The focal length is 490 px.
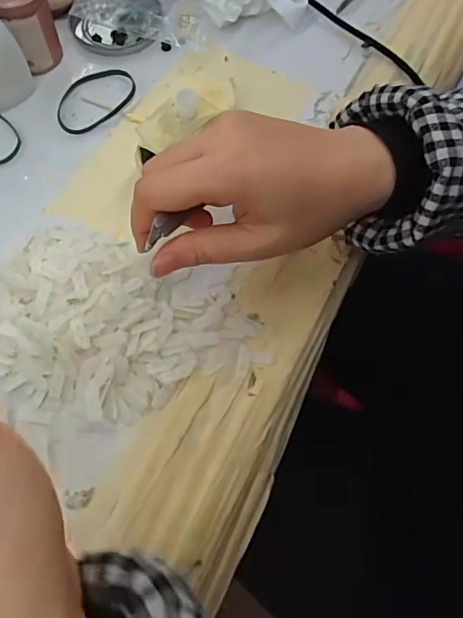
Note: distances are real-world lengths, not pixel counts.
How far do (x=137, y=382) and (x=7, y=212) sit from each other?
153 mm

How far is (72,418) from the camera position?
11.04 inches

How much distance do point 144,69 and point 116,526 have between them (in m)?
0.338

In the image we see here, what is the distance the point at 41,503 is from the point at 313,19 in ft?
1.360

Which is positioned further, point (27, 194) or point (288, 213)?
point (27, 194)

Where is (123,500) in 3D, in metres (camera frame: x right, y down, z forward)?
(-0.058, 0.097, 0.270)

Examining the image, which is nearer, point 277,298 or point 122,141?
point 277,298

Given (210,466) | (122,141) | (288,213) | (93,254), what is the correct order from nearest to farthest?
(288,213)
(210,466)
(93,254)
(122,141)

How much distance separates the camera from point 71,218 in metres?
0.321

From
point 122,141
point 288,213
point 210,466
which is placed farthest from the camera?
point 122,141

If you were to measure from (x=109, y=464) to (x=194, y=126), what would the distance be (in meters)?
0.211

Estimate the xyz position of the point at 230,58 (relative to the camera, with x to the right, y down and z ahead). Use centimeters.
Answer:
(-0.1, -20.9, 38.5)

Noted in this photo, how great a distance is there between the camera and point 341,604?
511 millimetres

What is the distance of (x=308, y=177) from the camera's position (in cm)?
23.5

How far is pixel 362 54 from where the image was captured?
1.288 ft

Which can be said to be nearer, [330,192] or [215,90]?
[330,192]

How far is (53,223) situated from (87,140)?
0.075 metres

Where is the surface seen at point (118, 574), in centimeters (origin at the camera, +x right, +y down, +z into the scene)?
(-3.9, 8.8, 18.0)

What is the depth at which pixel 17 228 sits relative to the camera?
0.318 m

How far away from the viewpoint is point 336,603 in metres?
0.512

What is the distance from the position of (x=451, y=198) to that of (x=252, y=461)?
170mm

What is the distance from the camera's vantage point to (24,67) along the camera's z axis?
341mm

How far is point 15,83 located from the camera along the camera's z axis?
34.3 centimetres
